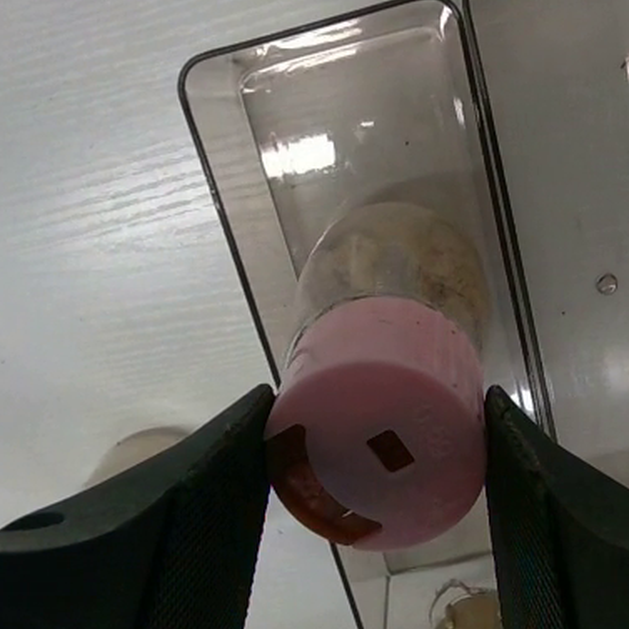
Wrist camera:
<question>Jaw opening for the pink bottle at pixel (376, 439) in centimetres? No need to be exact.</question>
<answer>roughly 4 cm</answer>
